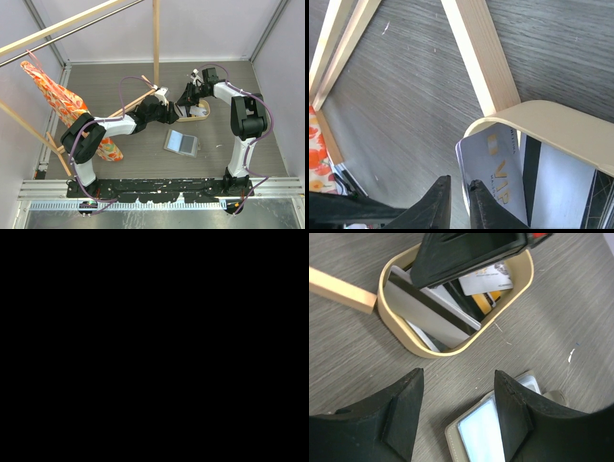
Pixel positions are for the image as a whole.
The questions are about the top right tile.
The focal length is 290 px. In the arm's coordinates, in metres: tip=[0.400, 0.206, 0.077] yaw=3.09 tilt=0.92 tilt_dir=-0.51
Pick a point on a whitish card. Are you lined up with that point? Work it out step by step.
Whitish card: at (494, 174)
Where the gripper would land if lowered straight down: (494, 165)
Gap right in the picture ≈ 0.002 m
Gap up in the picture ≈ -0.004 m
Picture right, in the arm's axes = (cos(yaw), sin(yaw)) = (cos(3.09), sin(3.09)) = (-0.999, 0.052)
Picture up, in the arm's axes = (-sin(yaw), cos(yaw)) = (-0.052, -0.999)
Move = gap right × picture right + gap up × picture up = 0.002 × (-0.999, 0.052) + (-0.004) × (-0.052, -0.999) = (-0.002, 0.004) m
Target = tip + move = (0.400, 0.206) + (-0.002, 0.004) = (0.398, 0.210) m
Length of the move = √((-0.002)² + 0.004²) = 0.004 m
Lined up (within 0.02 m)? 0.004 < 0.02, so yes
